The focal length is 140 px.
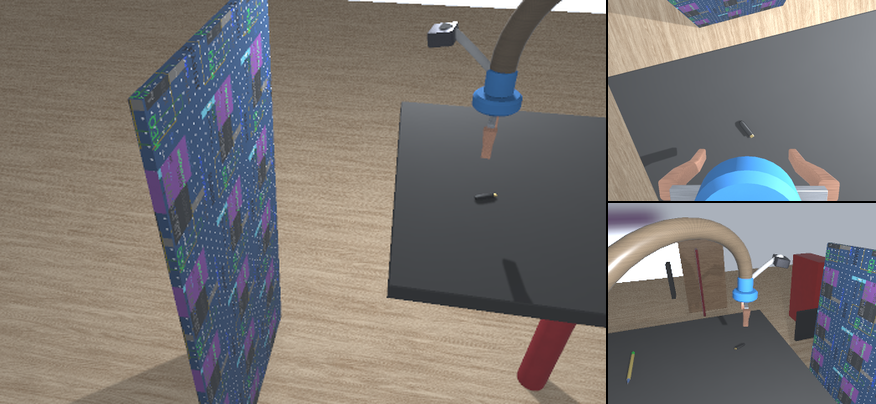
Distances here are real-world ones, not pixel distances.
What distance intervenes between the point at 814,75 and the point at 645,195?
6.558 ft

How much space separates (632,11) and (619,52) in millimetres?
345

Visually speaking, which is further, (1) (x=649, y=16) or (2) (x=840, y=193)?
(1) (x=649, y=16)

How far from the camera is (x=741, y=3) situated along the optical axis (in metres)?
0.866

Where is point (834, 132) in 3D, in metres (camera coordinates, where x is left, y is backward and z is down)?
(-0.196, -0.296, 0.068)

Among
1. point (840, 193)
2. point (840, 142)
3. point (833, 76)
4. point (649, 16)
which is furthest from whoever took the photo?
point (649, 16)

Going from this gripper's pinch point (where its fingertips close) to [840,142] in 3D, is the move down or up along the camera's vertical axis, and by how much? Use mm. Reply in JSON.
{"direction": "down", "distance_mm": 22}

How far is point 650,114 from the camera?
300mm

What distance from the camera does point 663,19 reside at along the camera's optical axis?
1.106m

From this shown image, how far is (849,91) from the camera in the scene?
0.276 m

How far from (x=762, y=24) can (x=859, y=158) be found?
1066mm

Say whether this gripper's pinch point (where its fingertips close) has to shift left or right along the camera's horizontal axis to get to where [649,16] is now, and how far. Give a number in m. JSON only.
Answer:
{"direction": "left", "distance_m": 0.731}

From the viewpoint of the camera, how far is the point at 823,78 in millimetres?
272

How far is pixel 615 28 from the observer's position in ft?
3.715

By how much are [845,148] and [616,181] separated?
2.063 metres

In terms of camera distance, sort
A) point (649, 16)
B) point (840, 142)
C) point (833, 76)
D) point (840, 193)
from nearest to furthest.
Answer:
point (833, 76), point (840, 142), point (840, 193), point (649, 16)

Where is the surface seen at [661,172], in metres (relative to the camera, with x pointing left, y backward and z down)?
(0.191, -0.332, 0.170)

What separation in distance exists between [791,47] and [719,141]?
0.240 metres

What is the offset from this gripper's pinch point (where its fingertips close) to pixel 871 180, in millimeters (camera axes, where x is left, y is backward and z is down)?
(-288, -141, 114)

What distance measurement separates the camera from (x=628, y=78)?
0.284 metres

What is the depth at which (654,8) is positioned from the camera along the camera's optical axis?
1090mm

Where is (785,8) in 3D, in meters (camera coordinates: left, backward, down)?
(-0.330, -1.062, -0.698)

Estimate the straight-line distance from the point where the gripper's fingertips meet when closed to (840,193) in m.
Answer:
0.309

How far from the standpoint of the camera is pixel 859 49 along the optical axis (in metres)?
0.258

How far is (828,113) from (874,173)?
7.23 inches

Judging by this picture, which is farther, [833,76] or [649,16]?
[649,16]
